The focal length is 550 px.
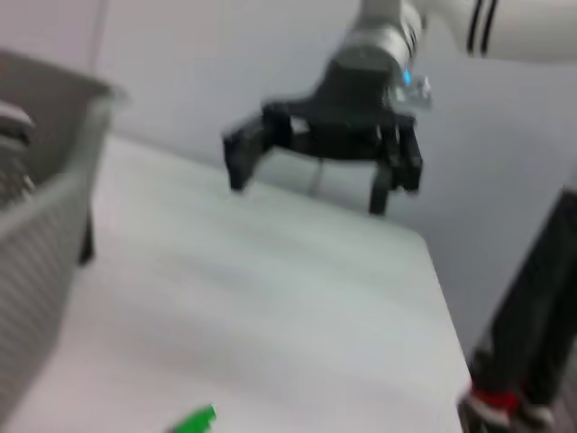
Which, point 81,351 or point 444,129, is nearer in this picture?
point 81,351

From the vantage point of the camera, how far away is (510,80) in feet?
2.648

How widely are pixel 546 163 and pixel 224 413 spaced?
26.60 inches

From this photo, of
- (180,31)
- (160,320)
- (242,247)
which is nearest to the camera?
(160,320)

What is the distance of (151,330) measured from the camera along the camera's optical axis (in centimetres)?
43.9

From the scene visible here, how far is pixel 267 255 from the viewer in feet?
2.060

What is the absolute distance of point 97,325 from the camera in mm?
426

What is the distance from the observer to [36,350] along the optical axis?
32.7cm

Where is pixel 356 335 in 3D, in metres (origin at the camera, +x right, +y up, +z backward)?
(0.070, -0.110, -0.525)

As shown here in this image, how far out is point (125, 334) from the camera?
1.395 feet

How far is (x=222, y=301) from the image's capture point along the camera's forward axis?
20.02 inches

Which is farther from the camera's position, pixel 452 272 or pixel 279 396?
pixel 452 272

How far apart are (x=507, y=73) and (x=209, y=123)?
0.450 metres

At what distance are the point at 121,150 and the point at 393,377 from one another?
21.25 inches

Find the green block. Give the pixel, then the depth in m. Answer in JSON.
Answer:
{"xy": [194, 419], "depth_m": 0.350}

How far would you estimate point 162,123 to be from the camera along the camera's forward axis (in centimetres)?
87.9

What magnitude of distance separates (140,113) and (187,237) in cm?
34.8

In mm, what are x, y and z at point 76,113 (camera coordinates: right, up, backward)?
(-134, 70, -360)
